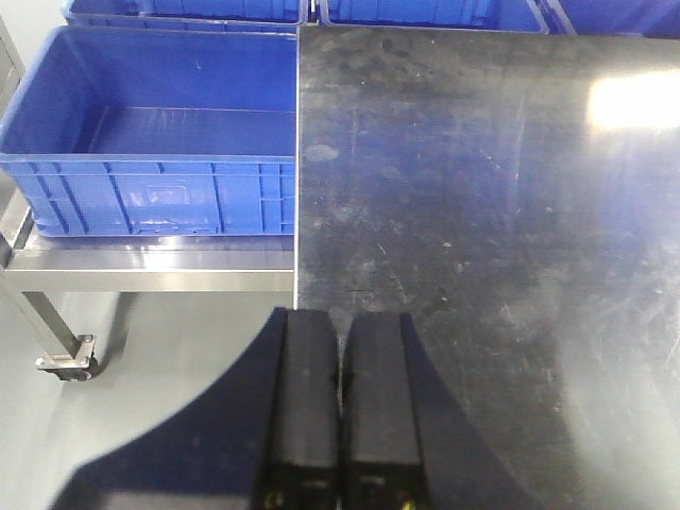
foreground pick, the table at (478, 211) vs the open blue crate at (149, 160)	The table
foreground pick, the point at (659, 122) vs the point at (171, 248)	The point at (659, 122)
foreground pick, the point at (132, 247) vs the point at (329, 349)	The point at (329, 349)
